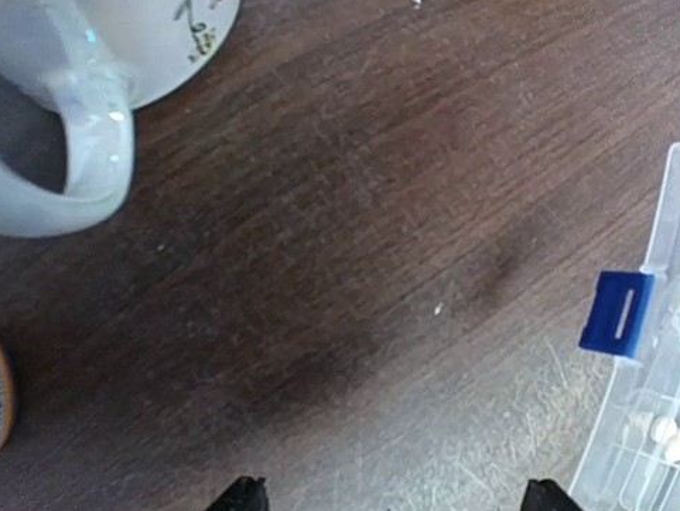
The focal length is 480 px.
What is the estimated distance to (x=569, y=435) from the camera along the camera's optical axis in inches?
6.01

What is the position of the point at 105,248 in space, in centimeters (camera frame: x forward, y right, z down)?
(14.0, -7.5, -0.2)

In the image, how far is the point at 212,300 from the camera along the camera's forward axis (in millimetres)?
143

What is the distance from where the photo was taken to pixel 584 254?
15.8cm

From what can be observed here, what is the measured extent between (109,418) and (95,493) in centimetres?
2.9

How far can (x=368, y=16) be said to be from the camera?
15.4 cm

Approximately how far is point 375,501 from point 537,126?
144mm

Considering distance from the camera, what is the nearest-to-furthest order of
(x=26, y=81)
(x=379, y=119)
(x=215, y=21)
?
(x=26, y=81) → (x=215, y=21) → (x=379, y=119)

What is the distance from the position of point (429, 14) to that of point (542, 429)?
0.156m

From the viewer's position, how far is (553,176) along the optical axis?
158 mm

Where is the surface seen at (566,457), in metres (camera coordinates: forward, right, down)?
(0.152, 0.083, 0.076)

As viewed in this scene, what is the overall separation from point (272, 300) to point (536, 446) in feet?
0.347

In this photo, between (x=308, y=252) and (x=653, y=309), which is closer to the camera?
(x=653, y=309)

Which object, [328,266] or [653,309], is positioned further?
[328,266]

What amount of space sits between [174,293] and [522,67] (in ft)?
0.478

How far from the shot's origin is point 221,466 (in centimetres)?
13.9

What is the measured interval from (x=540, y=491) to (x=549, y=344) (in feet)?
0.276

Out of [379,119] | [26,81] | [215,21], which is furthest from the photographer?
[379,119]

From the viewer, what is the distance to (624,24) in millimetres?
169

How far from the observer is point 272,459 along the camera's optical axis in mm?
141

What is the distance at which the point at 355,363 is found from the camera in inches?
5.75

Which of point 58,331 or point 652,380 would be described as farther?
point 652,380

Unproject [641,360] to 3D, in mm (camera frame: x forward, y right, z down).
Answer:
(112, 83, 29)
